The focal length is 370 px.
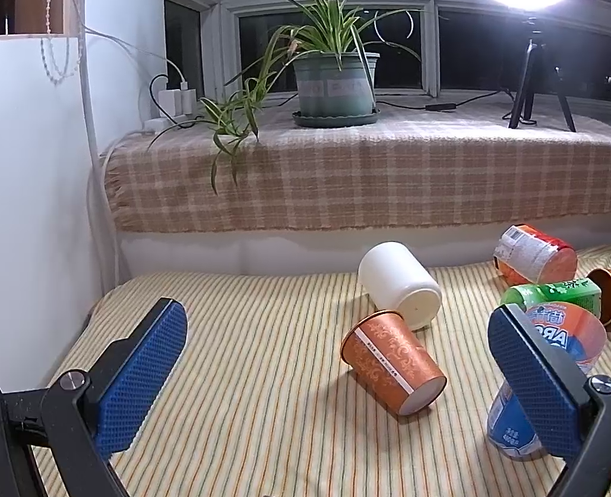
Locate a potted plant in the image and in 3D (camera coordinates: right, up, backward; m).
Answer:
[332,87], at (0.040, 0.246, -0.520)

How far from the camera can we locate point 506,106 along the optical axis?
792mm

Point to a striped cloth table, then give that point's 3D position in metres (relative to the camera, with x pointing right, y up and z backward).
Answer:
(273,420), at (-0.031, -0.157, -0.308)

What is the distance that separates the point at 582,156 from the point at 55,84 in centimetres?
78.9

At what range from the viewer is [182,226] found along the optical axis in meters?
0.539

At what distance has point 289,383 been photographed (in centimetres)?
34.7

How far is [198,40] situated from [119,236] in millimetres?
797

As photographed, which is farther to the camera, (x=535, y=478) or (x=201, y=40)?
(x=201, y=40)

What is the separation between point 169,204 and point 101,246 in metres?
0.145

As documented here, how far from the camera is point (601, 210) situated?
46.5 cm

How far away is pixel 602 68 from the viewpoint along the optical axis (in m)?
0.976

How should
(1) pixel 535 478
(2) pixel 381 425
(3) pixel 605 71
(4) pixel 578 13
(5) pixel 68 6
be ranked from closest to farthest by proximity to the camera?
1. (1) pixel 535 478
2. (2) pixel 381 425
3. (5) pixel 68 6
4. (4) pixel 578 13
5. (3) pixel 605 71

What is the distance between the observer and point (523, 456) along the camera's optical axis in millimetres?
228

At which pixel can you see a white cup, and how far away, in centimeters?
[397,285], 37.9 centimeters

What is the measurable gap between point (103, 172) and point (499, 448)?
0.613 meters

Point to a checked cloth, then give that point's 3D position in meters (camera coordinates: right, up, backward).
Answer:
(380,176), at (0.102, 0.097, -0.480)

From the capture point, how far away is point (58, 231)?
428 millimetres

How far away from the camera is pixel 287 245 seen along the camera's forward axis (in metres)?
0.543

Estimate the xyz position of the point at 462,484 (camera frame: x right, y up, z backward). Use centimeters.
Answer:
(11.5, -18.8, -22.2)

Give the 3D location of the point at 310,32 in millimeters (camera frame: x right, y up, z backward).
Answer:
(3, 323, -483)

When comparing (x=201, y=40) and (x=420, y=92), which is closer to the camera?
(x=201, y=40)

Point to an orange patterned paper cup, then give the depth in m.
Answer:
(392, 362), 0.290 m
